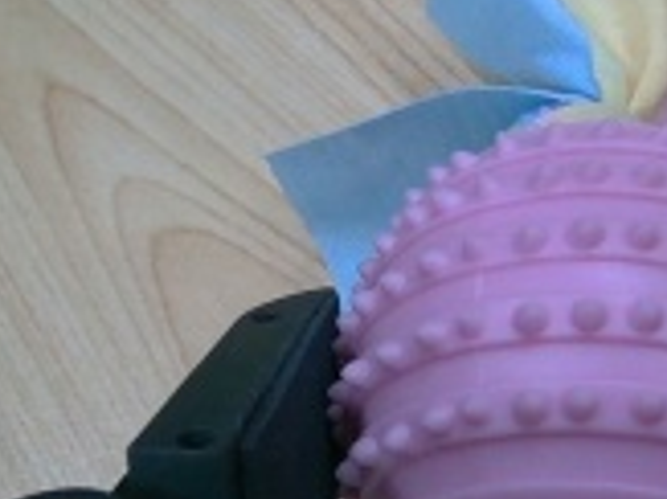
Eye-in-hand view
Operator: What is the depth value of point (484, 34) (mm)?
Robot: 129 mm
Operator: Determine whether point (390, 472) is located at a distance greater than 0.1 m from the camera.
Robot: no
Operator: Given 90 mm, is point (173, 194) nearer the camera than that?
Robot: no
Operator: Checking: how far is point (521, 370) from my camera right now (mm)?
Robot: 69 mm
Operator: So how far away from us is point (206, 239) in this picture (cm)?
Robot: 15.8 cm
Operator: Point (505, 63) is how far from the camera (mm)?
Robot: 126 mm
